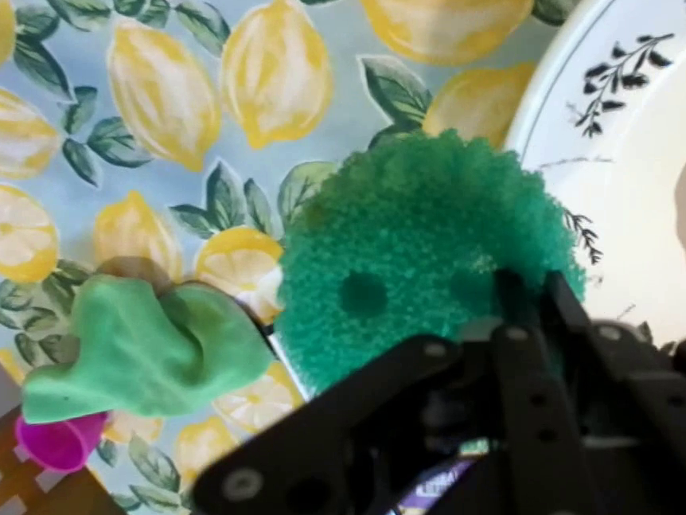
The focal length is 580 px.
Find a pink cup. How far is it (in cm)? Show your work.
Location: (60, 441)
Endpoints: (18, 445), (97, 443)
Apparent span = √((97 - 18)² + (445 - 443)²) = 79 px
True span ≈ 6.5 cm
Distance from the camera = focal length × true span / apparent span = 580 × 6.5 / 79 = 47.7 cm
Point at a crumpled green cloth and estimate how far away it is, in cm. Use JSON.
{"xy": [148, 345], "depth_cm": 39.5}
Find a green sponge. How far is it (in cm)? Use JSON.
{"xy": [426, 218], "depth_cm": 16.8}
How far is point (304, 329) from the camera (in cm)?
18.4
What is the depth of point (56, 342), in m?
0.448
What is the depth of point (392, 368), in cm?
11.3
